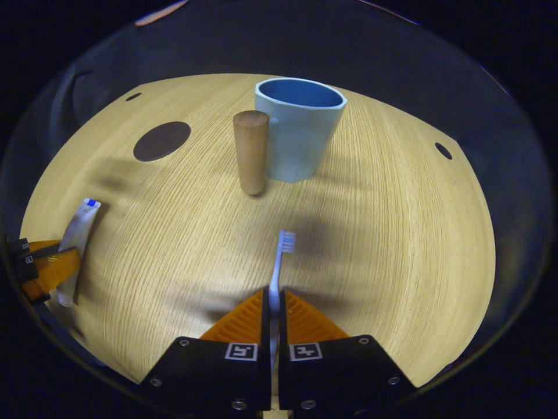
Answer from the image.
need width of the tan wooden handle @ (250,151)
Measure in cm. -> 2 centimeters
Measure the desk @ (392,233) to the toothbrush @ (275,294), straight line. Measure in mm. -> 141 millimeters
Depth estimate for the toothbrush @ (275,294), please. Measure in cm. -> 13 centimeters
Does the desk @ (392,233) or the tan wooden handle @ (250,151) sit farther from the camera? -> the desk
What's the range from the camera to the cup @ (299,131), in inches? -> 5 inches
